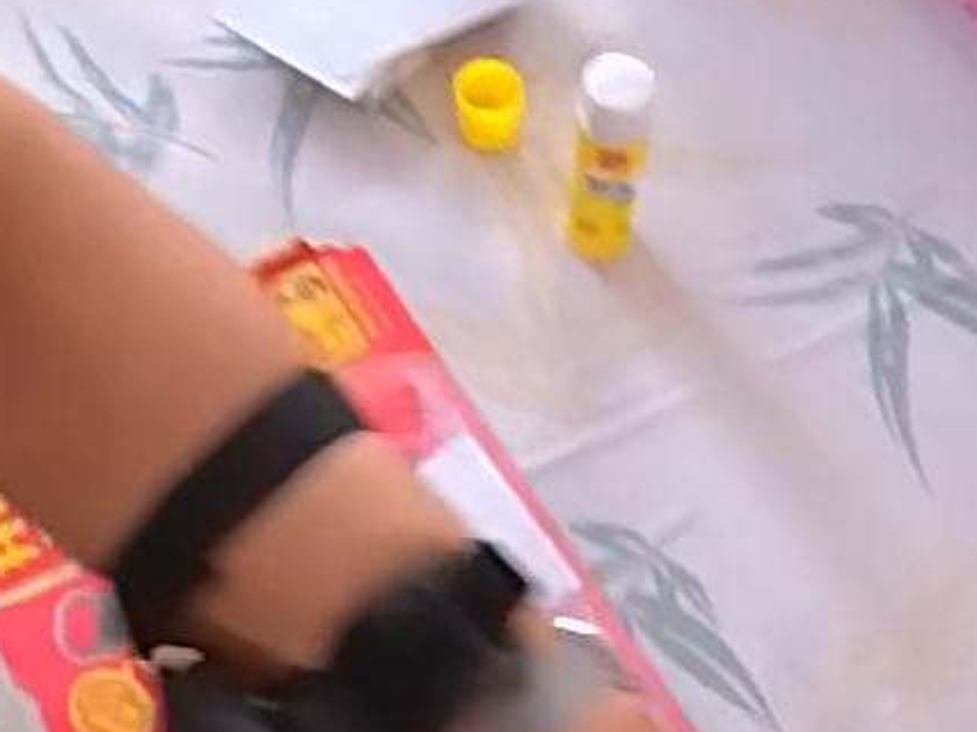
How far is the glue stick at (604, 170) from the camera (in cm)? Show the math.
Opposite edges: (622, 52), (599, 264)
Physical size ≈ 9.0 cm
Size in pixels = √((622 − 599)² + (264 − 52)²) = 213 px
Focal length ≈ 1540 px
Distance from the camera = focal length × physical size ÷ size in pixels = 1540 × 9.0 ÷ 213 = 65.1 cm
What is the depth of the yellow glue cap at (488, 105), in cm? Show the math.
Opposite edges: (488, 56), (488, 154)
Physical size ≈ 4.5 cm
Size in pixels = 154 − 56 = 98 px
Distance from the camera = focal length × physical size ÷ size in pixels = 1540 × 4.5 ÷ 98 = 70.7 cm
